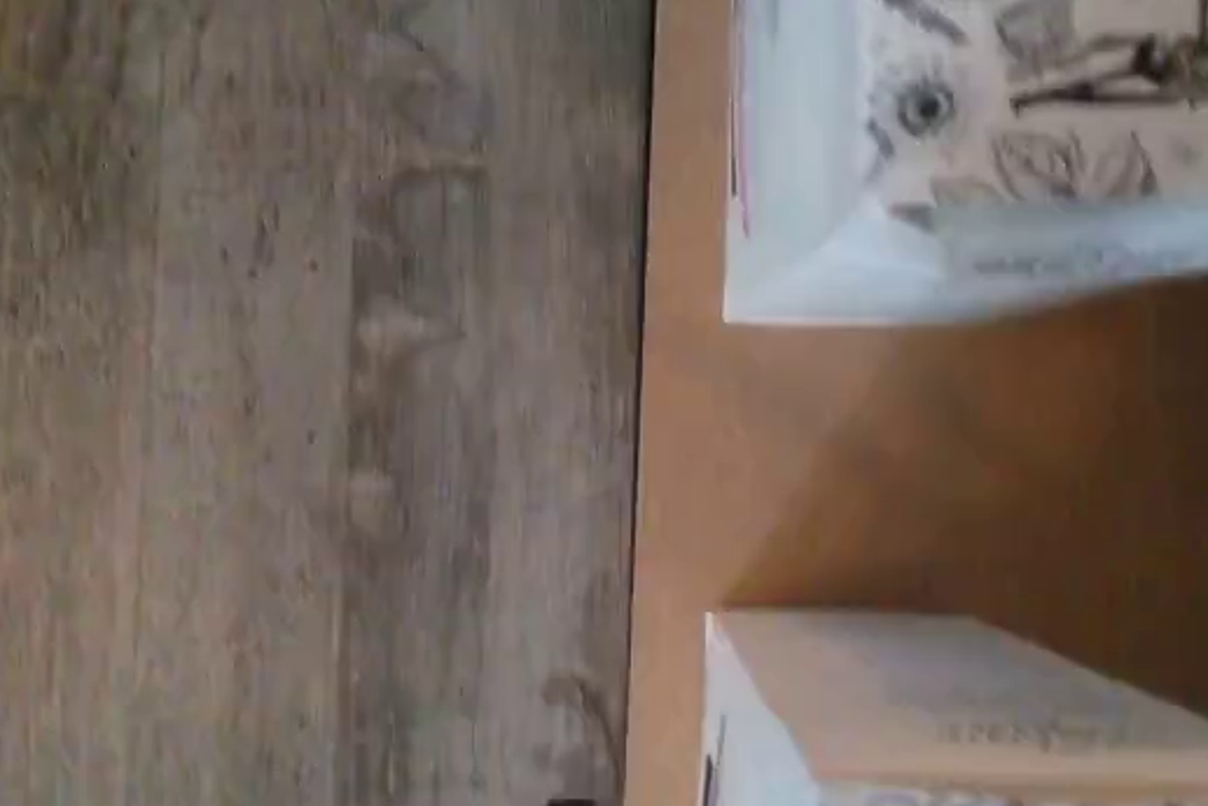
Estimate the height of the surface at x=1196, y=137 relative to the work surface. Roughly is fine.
about 19 cm
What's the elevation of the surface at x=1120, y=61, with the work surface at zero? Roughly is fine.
about 19 cm
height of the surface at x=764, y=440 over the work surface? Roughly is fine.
about 0 cm
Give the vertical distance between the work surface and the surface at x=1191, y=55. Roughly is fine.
about 19 cm
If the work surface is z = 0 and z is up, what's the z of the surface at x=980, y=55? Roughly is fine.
about 19 cm
